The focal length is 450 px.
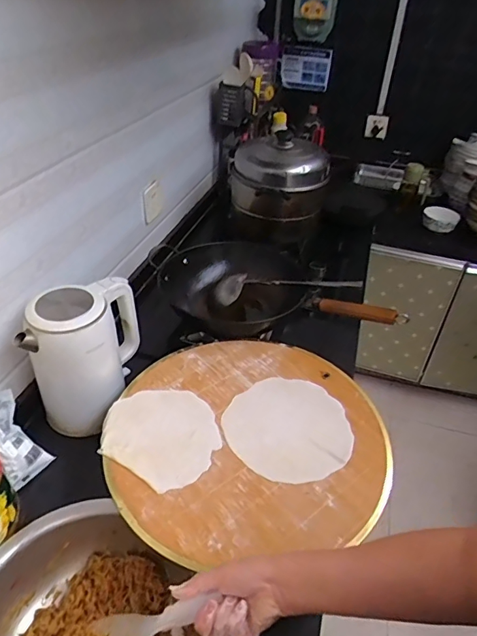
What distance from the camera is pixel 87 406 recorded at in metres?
0.82

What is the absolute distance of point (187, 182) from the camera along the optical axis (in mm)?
1594

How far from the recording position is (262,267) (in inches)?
45.94

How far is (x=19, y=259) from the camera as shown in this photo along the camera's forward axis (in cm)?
78.5

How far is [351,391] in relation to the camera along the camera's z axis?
82.7 cm

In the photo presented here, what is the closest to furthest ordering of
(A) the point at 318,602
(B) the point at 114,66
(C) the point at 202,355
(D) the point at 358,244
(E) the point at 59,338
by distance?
(A) the point at 318,602, (E) the point at 59,338, (C) the point at 202,355, (D) the point at 358,244, (B) the point at 114,66

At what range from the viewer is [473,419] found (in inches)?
73.77

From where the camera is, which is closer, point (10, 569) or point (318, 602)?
point (318, 602)

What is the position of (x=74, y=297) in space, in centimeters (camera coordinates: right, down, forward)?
(-27.8, -3.4, 76.8)

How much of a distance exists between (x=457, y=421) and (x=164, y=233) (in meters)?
1.41

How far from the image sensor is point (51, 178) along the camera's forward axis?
2.702 feet

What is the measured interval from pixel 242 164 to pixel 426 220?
0.69 meters

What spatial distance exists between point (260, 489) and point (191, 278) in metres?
0.56

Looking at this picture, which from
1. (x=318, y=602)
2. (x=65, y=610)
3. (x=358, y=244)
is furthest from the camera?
(x=358, y=244)

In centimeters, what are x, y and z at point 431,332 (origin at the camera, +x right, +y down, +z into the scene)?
(74.2, 5.5, 173.9)

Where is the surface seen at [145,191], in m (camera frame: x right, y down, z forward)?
(-0.244, -0.330, 1.183)

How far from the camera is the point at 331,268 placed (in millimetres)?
1574

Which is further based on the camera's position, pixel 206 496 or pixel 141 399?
pixel 141 399

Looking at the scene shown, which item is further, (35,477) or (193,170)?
(193,170)

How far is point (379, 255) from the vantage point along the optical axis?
163.6 cm

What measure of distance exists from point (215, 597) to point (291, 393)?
0.40m

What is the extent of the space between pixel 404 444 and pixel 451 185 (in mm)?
1030

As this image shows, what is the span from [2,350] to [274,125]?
1424 millimetres
